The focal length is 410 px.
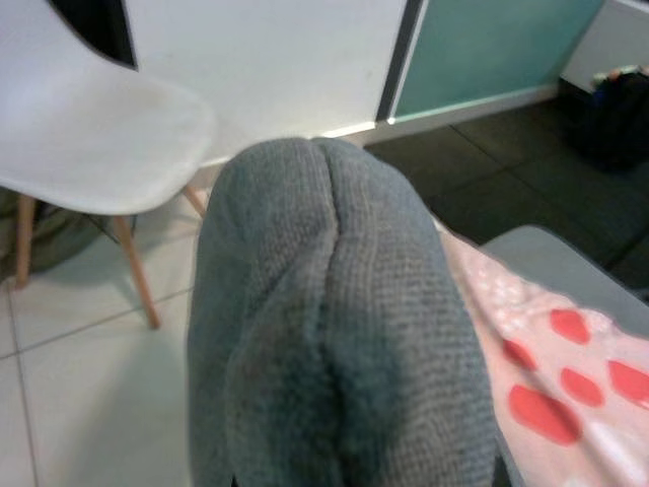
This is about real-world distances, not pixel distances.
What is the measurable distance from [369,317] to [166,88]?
1009 mm

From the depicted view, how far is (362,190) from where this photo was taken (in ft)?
0.277

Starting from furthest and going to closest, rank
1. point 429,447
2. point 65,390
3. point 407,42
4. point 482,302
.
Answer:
1. point 407,42
2. point 65,390
3. point 482,302
4. point 429,447

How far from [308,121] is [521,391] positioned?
3.776 feet

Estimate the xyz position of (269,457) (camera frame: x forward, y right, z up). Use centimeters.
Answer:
(8.4, -1.1, -4.3)

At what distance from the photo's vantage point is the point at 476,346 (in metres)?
0.093

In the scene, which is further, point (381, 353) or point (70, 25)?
point (70, 25)

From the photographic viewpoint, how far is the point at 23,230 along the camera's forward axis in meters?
0.911

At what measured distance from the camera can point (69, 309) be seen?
100.0 cm

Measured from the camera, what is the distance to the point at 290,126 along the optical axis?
4.543ft

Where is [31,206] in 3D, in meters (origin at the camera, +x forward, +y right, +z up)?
(0.885, -0.619, 0.078)

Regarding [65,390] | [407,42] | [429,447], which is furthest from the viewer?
[407,42]

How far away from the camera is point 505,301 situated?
0.553 metres

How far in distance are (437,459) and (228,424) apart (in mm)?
44

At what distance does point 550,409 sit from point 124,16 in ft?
3.486

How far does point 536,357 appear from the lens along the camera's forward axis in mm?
490

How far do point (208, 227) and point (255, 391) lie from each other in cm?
5.6

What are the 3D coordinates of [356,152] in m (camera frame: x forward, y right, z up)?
(0.092, 0.007, 0.020)

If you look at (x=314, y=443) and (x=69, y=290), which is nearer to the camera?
(x=314, y=443)

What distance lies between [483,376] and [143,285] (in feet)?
3.157

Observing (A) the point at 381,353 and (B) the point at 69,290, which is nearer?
(A) the point at 381,353

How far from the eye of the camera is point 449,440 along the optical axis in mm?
78

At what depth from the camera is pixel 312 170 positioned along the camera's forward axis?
0.087 metres
